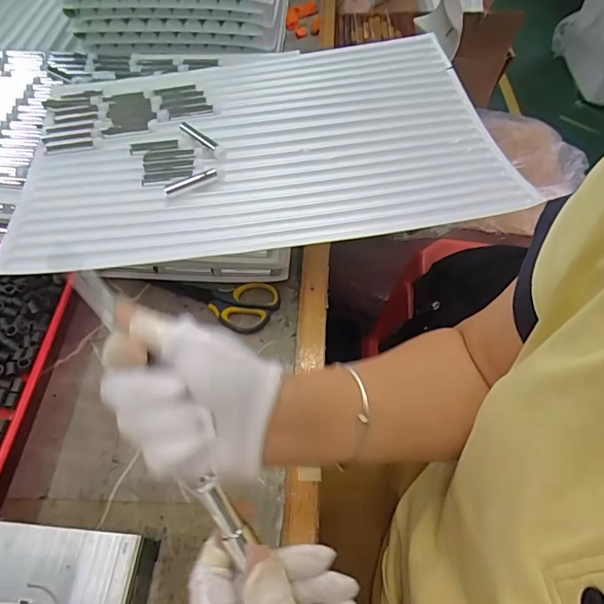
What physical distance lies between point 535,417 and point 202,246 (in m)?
0.291

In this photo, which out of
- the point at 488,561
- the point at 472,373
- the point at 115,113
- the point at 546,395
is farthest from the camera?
the point at 115,113

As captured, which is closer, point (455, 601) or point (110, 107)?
point (455, 601)

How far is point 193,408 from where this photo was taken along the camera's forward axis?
0.250 meters

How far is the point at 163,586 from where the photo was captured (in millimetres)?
350

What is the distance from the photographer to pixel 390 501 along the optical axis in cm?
44.3

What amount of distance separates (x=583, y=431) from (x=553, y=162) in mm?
941

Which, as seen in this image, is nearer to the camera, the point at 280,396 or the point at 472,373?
the point at 280,396

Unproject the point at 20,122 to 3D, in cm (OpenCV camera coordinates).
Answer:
(-34.3, -21.9, 52.8)

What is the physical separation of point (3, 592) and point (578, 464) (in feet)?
1.166

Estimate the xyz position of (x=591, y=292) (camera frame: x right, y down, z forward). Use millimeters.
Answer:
(136, -5, 219)

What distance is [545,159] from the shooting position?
3.218 ft

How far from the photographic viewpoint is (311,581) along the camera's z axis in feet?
0.826

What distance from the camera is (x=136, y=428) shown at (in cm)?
24.4

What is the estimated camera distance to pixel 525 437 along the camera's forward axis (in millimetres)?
227

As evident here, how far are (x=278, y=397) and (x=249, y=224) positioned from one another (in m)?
0.219

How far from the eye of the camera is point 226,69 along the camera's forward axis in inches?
22.97

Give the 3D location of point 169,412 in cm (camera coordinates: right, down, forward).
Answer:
(-7.2, 6.0, 24.6)

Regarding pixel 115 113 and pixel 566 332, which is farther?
pixel 115 113

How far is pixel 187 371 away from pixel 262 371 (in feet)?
0.135

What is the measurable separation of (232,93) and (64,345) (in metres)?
0.351

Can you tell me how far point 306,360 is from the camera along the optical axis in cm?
43.9

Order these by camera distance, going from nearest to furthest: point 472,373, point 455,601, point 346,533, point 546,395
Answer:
point 546,395
point 455,601
point 472,373
point 346,533
